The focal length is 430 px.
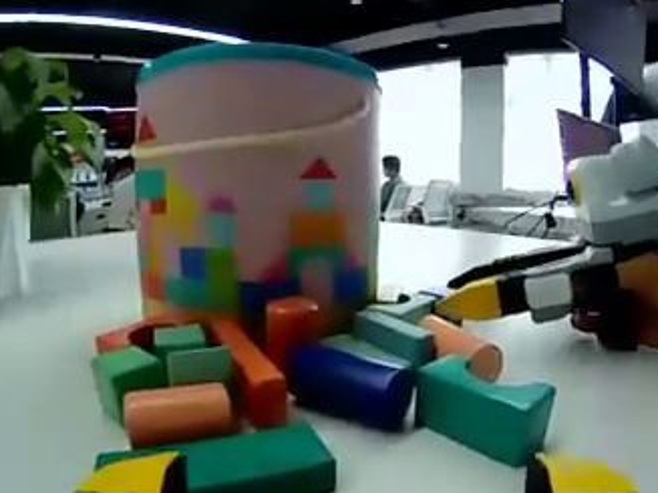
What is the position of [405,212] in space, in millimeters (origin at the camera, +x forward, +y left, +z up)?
(4195, -758, 344)

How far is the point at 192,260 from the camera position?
25.7 cm

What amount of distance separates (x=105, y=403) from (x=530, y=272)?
273mm

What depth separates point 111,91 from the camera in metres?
5.181

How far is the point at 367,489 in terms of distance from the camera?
14.5cm

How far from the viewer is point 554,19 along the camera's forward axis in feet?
11.222

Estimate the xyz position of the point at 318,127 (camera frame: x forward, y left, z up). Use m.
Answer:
(0.256, 0.006, 0.073)

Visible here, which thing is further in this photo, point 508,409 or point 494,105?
point 494,105

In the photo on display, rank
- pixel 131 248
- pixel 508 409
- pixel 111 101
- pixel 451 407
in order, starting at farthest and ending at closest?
pixel 111 101 > pixel 131 248 > pixel 451 407 > pixel 508 409

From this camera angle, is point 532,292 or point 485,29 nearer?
point 532,292

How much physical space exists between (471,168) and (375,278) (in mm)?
4816

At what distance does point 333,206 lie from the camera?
272 mm

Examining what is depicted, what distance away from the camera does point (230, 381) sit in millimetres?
192

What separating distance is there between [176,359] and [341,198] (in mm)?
146

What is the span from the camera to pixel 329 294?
279 mm

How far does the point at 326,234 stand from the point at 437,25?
5.052 m

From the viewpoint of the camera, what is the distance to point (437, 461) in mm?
162

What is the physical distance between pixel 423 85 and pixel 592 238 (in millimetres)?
5442

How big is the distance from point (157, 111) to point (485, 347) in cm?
24.6

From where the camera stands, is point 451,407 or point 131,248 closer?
point 451,407

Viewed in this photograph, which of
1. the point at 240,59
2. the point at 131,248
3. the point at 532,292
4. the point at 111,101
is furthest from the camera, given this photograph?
the point at 111,101

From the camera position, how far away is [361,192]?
0.945ft

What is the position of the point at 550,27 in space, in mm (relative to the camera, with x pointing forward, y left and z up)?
(3821, -2406, 2491)
